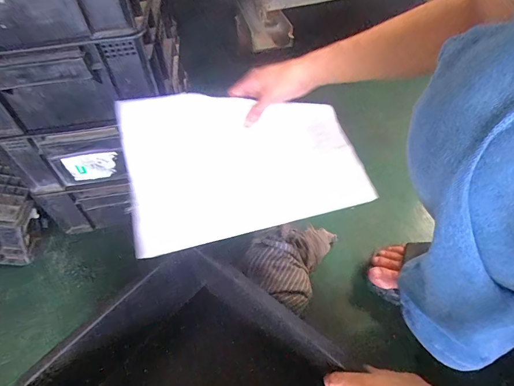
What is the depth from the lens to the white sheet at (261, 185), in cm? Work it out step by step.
Opposite edges: (131, 219), (374, 185)
Real span across the view ≈ 32.0 cm
Span in pixels = sqrt((374 - 131)^2 + (219 - 185)^2) = 245 px
Focal length ≈ 330 px
Depth = focal length * real span / span in pixels = 330 * 32.0 / 245 = 43.1 cm
